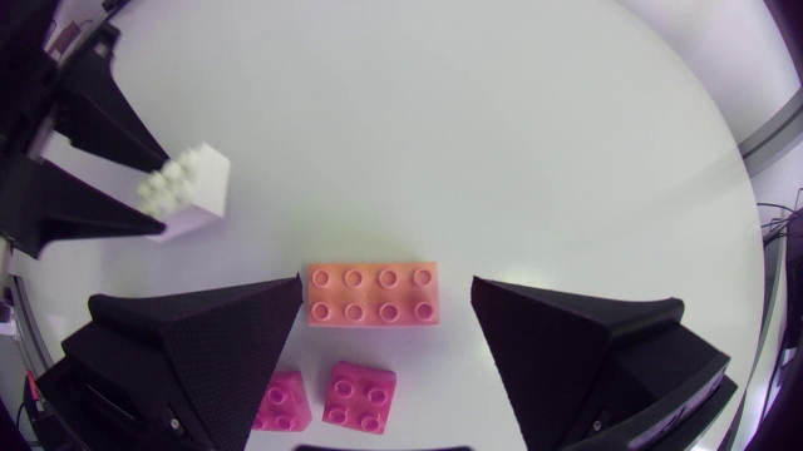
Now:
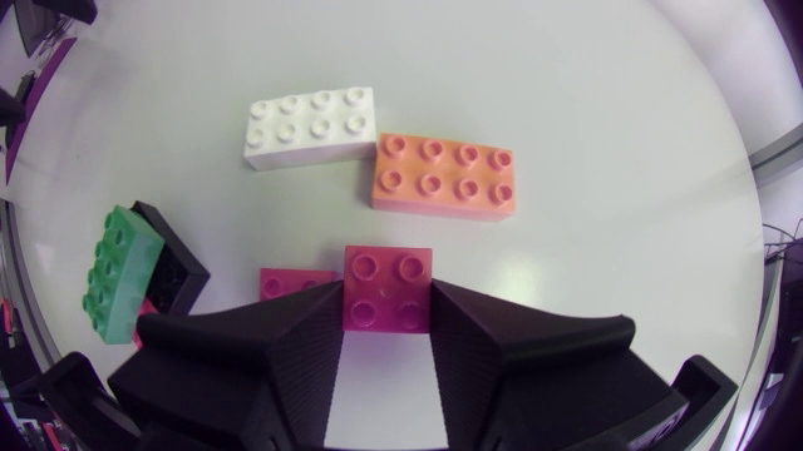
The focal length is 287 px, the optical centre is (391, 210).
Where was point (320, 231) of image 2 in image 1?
hidden
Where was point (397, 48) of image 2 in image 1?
[329, 147]
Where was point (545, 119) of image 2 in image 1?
[486, 202]
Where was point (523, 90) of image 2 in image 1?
[463, 172]
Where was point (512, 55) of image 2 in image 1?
[452, 128]
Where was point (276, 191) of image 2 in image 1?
hidden
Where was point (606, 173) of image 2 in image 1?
[559, 244]
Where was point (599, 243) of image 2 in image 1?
hidden
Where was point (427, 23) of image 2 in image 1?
[360, 107]
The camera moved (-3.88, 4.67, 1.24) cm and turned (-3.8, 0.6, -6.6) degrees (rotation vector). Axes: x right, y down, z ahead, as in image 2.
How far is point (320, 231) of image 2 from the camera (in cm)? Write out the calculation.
In image 1: hidden, so can't triangulate
Depth by eye ≈ 13.1 cm
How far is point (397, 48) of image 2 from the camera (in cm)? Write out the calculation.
In image 1: (329, 147)
Lens distortion: too large to triangulate
Depth by eye ≈ 16.0 cm
